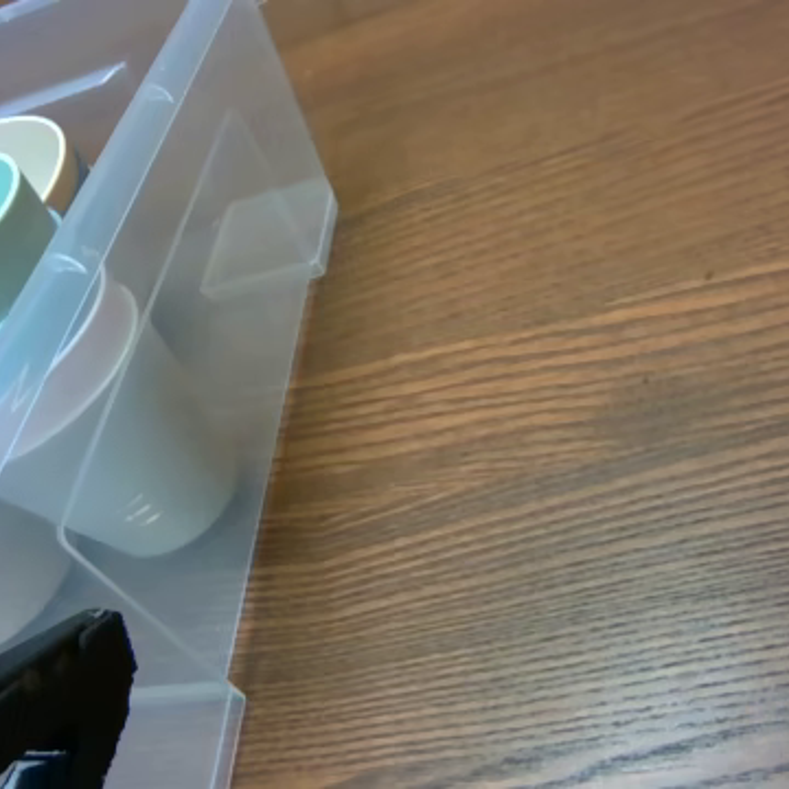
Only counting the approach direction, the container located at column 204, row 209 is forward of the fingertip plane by 6.8 inches.
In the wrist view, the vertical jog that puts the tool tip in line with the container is 1.1 inches up.
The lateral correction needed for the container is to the left.
